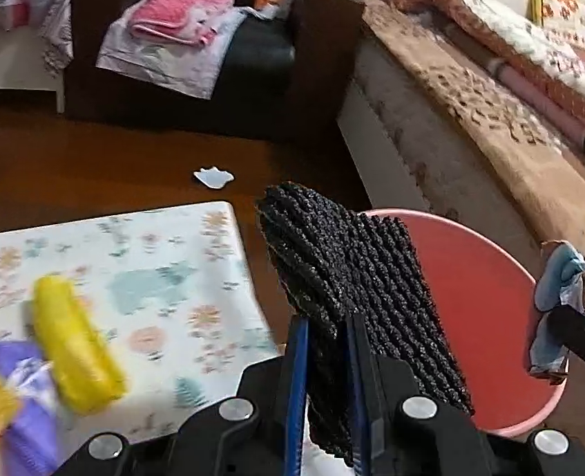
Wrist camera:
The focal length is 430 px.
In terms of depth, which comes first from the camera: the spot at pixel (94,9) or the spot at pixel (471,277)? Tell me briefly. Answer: Going with the spot at pixel (471,277).
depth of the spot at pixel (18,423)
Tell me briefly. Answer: Roughly 17.6 centimetres from the viewpoint.
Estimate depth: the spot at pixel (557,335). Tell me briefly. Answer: The camera is 18.8 centimetres from the spot at pixel (557,335).
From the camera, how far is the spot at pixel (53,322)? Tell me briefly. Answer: Roughly 23.2 centimetres from the viewpoint.
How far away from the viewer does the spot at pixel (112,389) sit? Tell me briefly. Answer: The depth is 22.3 centimetres.
